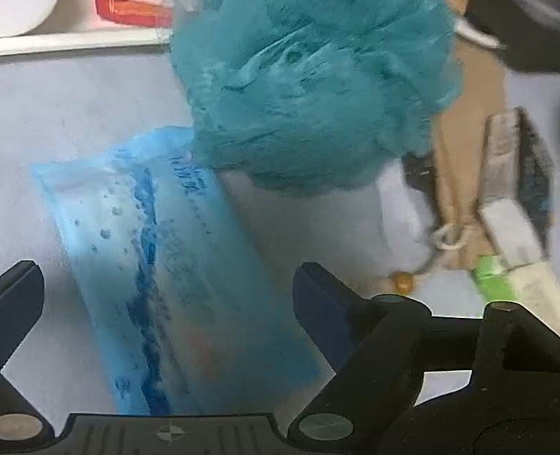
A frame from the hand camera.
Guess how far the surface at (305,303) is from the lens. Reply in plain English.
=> The distance between the lens and the surface at (305,303) is 14.0 cm.
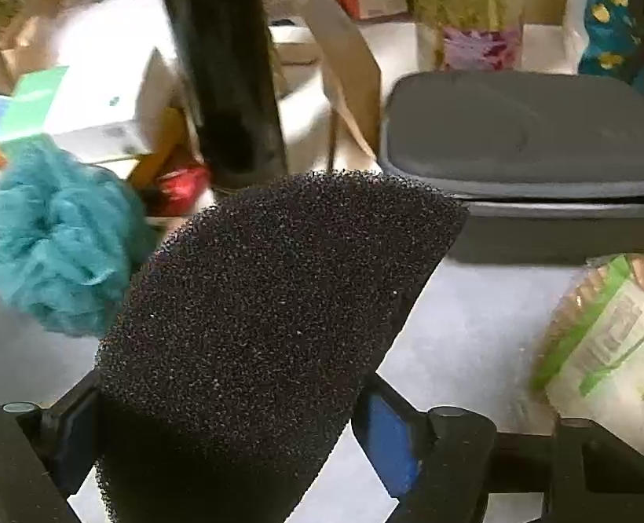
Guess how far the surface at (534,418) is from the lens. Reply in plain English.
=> The distance between the lens and the surface at (534,418) is 30.9 cm.
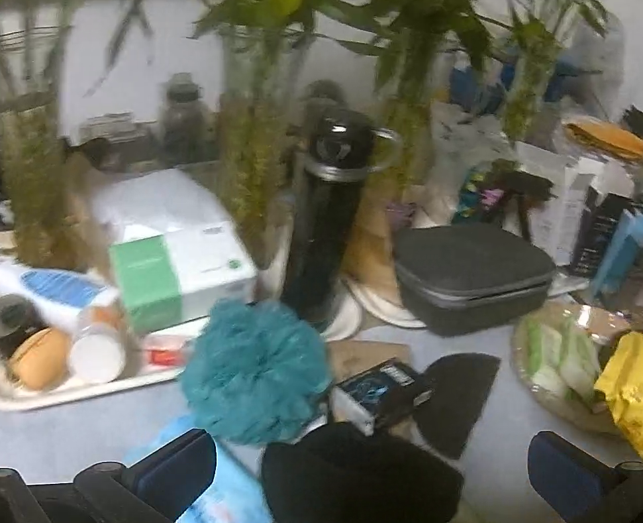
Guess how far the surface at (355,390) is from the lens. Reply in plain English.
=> The distance between the lens and the surface at (355,390) is 39.5 cm.
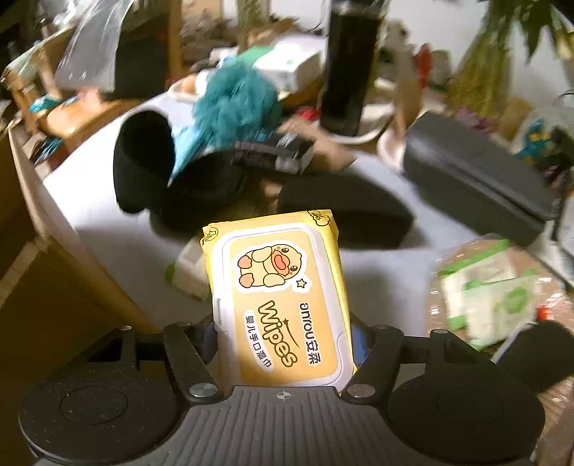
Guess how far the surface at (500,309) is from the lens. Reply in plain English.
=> The distance between the lens and the surface at (500,309) is 17.4 cm.
